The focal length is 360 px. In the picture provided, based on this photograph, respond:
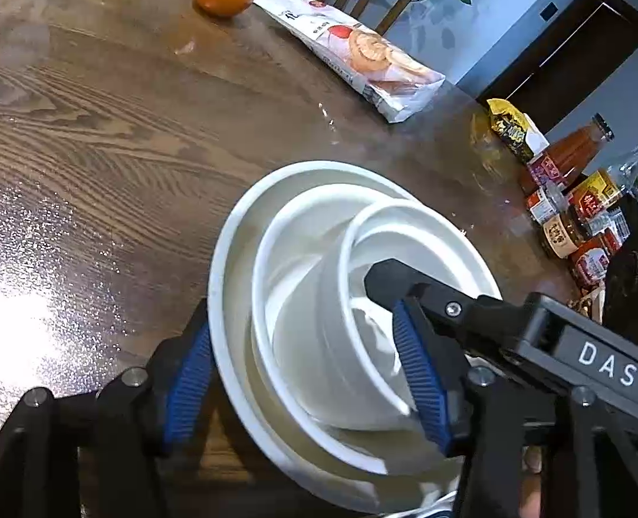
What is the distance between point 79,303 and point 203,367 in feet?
0.21

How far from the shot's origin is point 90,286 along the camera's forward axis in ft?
0.40

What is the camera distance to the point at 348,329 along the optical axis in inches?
3.75

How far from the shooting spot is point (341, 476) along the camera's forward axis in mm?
91

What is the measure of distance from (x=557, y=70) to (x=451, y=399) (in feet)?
11.38

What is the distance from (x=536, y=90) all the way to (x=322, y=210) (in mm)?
3413

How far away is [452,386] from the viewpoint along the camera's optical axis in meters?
0.08

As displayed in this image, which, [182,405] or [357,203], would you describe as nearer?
[182,405]

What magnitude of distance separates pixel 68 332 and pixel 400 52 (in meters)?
0.35

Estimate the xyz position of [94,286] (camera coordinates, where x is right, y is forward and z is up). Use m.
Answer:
(-0.088, 0.123, -0.013)

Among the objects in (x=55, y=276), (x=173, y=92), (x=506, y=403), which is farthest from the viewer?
(x=173, y=92)

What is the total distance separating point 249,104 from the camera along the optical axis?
9.03 inches

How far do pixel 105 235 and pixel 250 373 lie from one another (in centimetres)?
8.9

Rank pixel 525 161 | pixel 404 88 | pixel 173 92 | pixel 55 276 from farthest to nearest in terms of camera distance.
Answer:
pixel 525 161 → pixel 404 88 → pixel 173 92 → pixel 55 276

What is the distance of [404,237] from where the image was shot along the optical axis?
145mm

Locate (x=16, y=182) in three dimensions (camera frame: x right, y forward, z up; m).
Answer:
(-0.133, 0.116, 0.028)

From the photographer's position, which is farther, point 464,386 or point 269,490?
point 269,490

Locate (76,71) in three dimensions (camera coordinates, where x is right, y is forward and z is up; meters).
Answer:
(-0.145, 0.158, 0.107)

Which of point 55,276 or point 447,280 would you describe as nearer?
point 55,276

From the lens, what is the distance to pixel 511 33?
238.4 cm

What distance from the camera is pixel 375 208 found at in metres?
0.12

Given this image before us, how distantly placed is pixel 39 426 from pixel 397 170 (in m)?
0.29

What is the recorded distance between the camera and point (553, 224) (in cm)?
40.5
